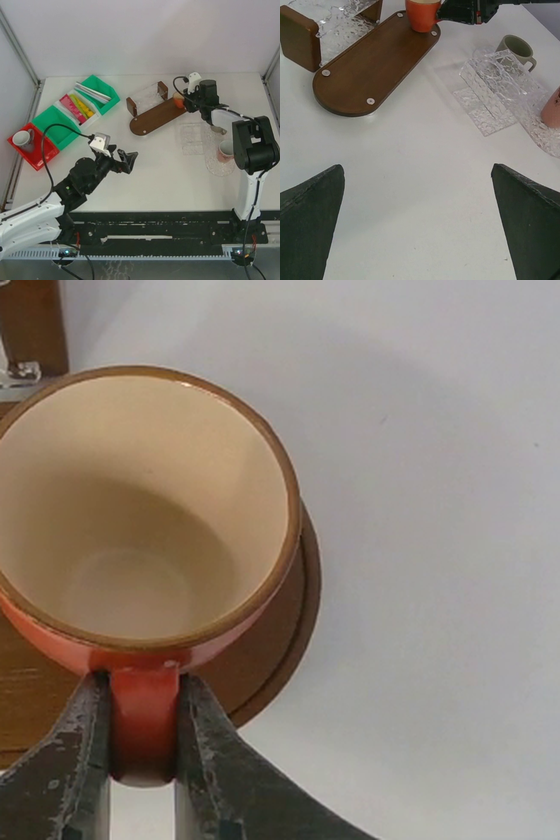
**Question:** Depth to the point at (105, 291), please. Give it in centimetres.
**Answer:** Roughly 24.1 cm

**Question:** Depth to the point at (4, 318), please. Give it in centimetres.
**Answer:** Roughly 19.4 cm

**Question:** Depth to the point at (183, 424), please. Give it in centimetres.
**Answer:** Roughly 15.2 cm

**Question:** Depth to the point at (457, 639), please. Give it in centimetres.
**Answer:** Roughly 23.7 cm

